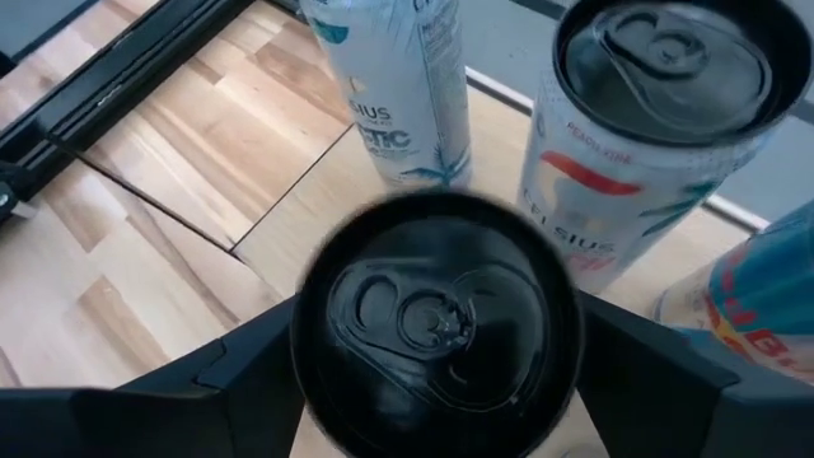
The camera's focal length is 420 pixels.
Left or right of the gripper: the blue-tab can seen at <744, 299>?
right
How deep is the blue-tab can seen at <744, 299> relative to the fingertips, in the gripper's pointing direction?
roughly 2.5 cm
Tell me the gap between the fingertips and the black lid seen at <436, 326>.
roughly 2.7 cm
